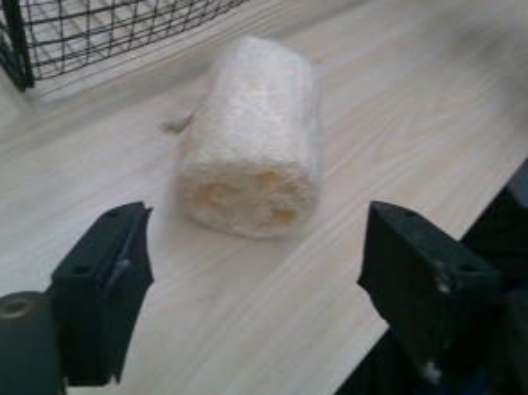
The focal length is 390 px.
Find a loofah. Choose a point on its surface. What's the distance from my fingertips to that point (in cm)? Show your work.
Where the fingertips would meet: pixel (252, 230), depth ≈ 11.4 cm
Loofah: pixel (252, 151), depth ≈ 14.8 cm
Ahead = object depth − fingertip depth = 14.8 − 11.4 = 3.4 cm
Right of the fingertips ≈ 0.3 cm
Down from the fingertips ≈ -2.8 cm
Total distance = √(ahead² + right² + down²) = √(3.4² + 0.3² + (-2.8)²) = 4.4 cm
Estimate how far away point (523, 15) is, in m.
0.399
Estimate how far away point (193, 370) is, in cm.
17.0
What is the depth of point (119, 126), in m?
0.208
